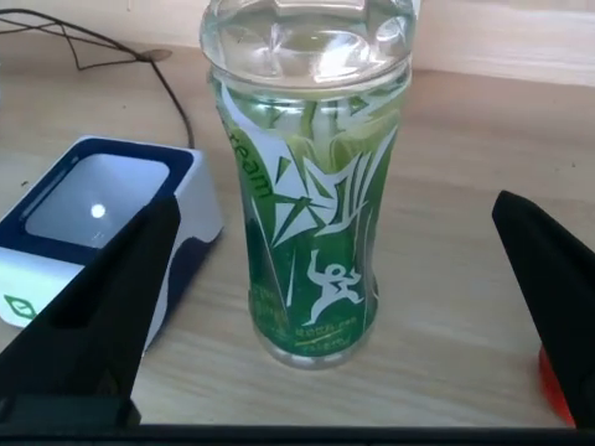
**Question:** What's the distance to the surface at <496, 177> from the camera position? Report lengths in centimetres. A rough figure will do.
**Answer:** approx. 33cm

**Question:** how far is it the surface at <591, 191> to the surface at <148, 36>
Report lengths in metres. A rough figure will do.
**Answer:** approx. 0.57m

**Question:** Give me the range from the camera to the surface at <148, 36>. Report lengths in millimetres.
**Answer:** approx. 577mm

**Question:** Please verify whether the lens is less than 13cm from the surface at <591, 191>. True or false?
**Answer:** false

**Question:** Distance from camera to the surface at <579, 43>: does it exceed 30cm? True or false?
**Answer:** true

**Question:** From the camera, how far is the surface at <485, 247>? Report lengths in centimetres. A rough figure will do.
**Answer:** approx. 28cm

